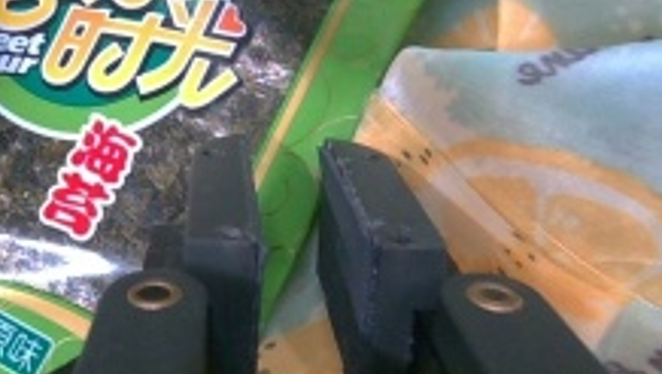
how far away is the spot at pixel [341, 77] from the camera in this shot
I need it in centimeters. It's 9.7 cm away.
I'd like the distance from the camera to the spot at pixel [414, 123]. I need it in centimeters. Roughly 8.9 cm from the viewpoint.
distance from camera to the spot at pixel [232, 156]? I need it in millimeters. Its depth is about 92 mm.
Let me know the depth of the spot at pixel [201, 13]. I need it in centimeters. 10.0 cm, roughly.
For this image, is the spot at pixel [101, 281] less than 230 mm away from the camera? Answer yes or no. Yes.
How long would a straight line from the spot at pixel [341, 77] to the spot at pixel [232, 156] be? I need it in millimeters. Looks like 20 mm.
